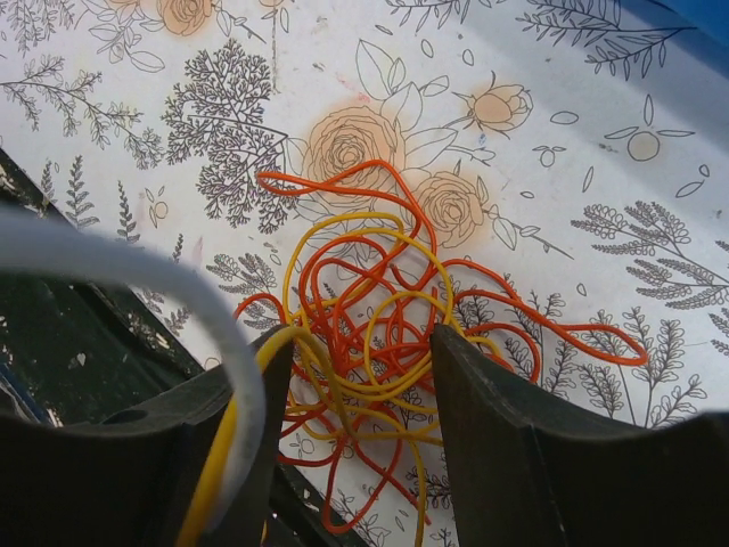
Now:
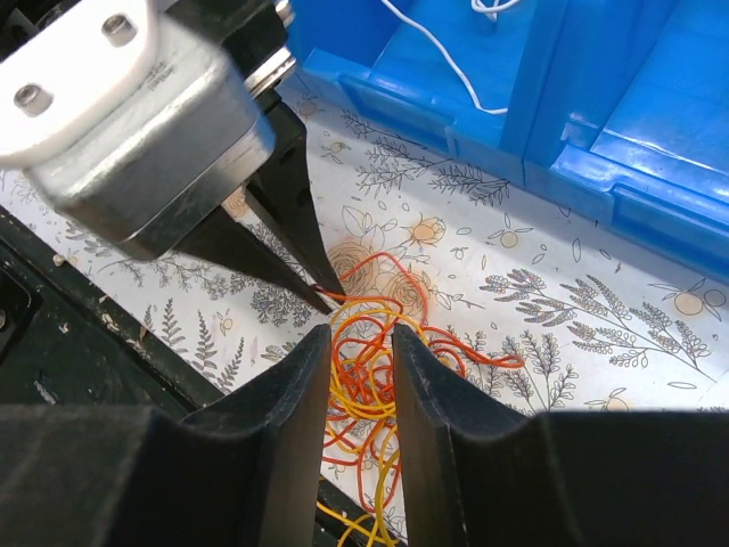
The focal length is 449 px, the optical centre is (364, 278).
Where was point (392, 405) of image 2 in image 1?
[397, 384]
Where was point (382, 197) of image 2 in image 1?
[428, 33]
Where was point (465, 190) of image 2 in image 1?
[582, 41]
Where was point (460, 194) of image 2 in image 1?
[572, 47]
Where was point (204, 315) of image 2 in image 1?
[127, 190]
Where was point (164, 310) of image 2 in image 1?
[70, 173]
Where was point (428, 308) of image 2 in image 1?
[478, 240]
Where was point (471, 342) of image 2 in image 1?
[537, 308]
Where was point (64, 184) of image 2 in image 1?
moved
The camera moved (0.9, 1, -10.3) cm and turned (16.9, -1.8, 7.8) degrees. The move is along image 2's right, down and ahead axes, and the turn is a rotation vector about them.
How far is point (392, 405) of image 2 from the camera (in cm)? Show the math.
Match in image 1: (397, 384)
Lens distortion: small
With the camera's turn undone = (397, 384) rotated by (-16.9, 1.8, -7.8) degrees = (442, 532)
Parallax in y = 532 - 405 = 127 px
Pixels from centre = 532 - 278 = 254 px
Depth = (focal length × move down - pixels from centre × move ahead) / parallax = (449 × 1 - 254 × (-10.3)) / 127 = (449 - (-2616.2)) / 127 = 3065.2 / 127 = 24.1 cm
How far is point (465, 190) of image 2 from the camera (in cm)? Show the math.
Match in image 1: (582, 41)
Lens distortion: small
With the camera's turn undone = (582, 41) rotated by (-16.9, 1.8, -7.8) degrees = (552, 164)
Parallax in x = 552 - 465 = 87 px
Pixels from centre = 552 - 364 = 188 px
Depth = (focal length × move right - pixels from centre × move ahead) / parallax = (449 × 0.9 - 188 × (-10.3)) / 87 = (404.1 - (-1936.4)) / 87 = 2340.5 / 87 = 26.9 cm
